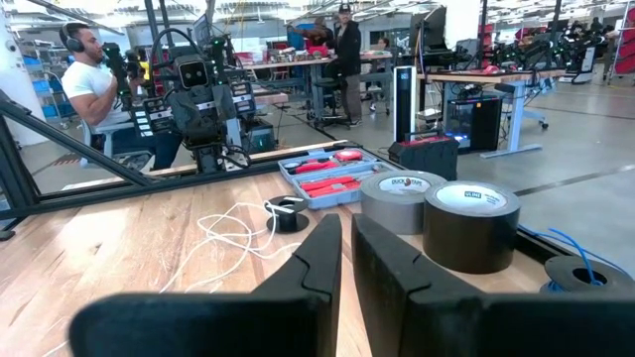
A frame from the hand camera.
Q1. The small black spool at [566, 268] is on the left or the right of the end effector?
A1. The answer is right.

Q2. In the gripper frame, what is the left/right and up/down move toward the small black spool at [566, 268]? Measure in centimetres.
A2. Shift 23.3 cm right and 13.7 cm down.

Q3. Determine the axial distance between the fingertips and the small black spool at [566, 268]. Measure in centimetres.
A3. The small black spool at [566, 268]: 16.3 cm.

